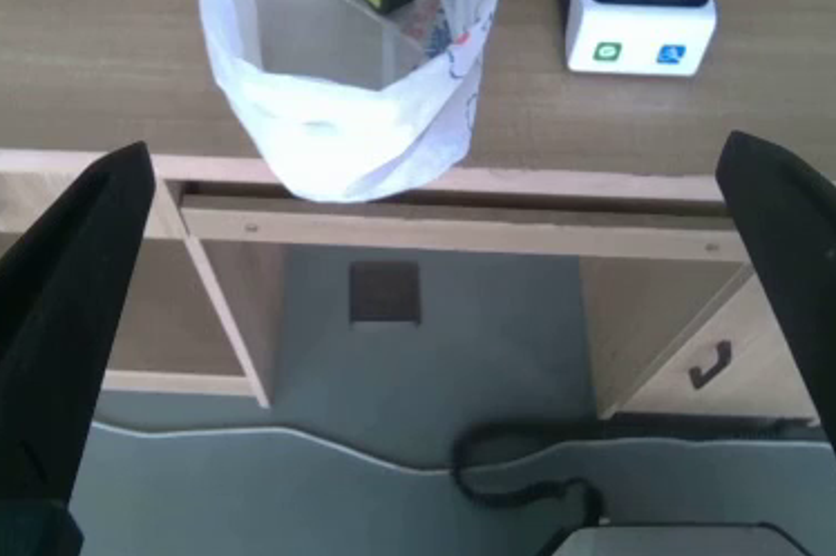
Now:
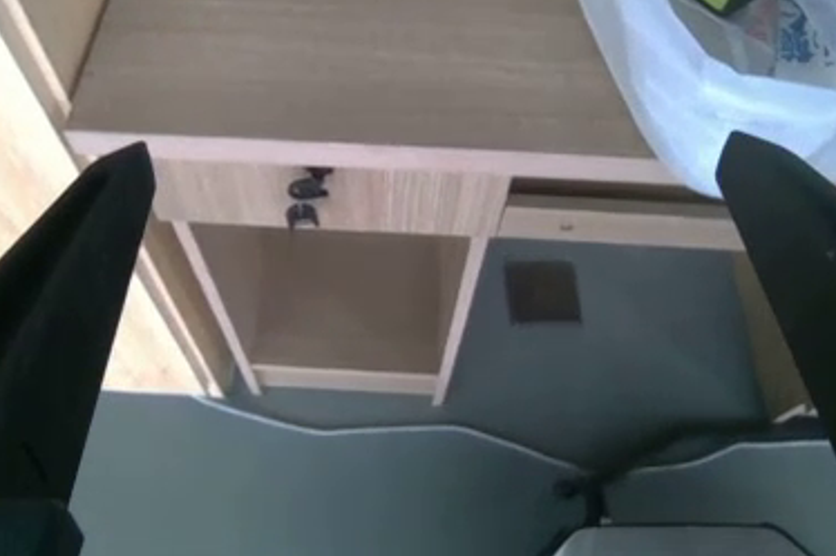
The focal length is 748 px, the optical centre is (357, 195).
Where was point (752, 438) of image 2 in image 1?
[581, 436]
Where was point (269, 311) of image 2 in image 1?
hidden
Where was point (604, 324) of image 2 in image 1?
[444, 324]
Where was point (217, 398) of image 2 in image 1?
hidden
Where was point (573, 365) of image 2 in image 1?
[408, 365]
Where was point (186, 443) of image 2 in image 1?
hidden
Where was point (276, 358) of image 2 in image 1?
hidden
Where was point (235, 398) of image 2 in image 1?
hidden
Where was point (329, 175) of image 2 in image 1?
out of view
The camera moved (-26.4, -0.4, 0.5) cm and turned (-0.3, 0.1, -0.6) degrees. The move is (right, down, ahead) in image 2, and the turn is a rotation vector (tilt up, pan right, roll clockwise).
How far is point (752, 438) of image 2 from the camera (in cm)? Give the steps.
Match in image 1: (581, 436)
Lens distortion: small
With the camera's turn undone = (581, 436) rotated by (0.3, -0.1, 0.6) degrees = (577, 434)
Parallax in x = 577 - 752 = -175 px
Pixels from centre = 577 - 357 = 220 px
Depth = (focal length * move right - pixels from centre * move ahead) / parallax = (748 * (-26.4) - 220 * 0.5) / (-175) = (-19747.2 - 110) / (-175) = -19857.2 / (-175) = 113.5 cm
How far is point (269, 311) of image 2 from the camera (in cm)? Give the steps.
Match in image 1: hidden, so can't triangulate
Depth by eye: about 109.1 cm
